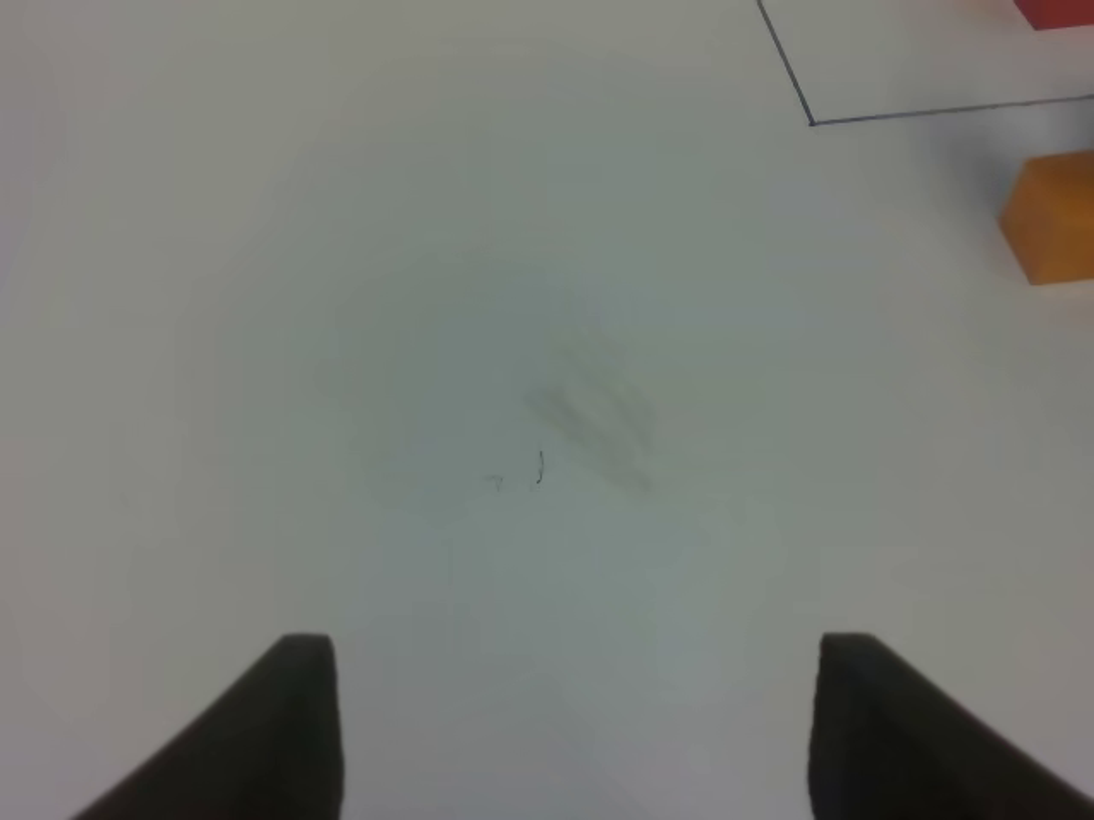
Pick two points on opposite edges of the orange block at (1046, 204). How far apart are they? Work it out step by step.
Real size ~ 5.0 cm
Endpoints: (1046, 158), (1046, 282)
Size in pixels = 282 - 158 = 124 px
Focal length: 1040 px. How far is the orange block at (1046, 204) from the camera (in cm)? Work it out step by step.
Distance from the camera = focal length * real size / size in pixels = 1040 * 5.0 / 124 = 41.9 cm
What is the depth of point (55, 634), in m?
0.350
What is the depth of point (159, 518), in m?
0.375
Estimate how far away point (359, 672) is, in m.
0.341
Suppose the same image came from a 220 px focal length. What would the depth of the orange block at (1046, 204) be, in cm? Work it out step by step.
Distance from the camera = focal length * real size / size in pixels = 220 * 5.0 / 124 = 8.9 cm
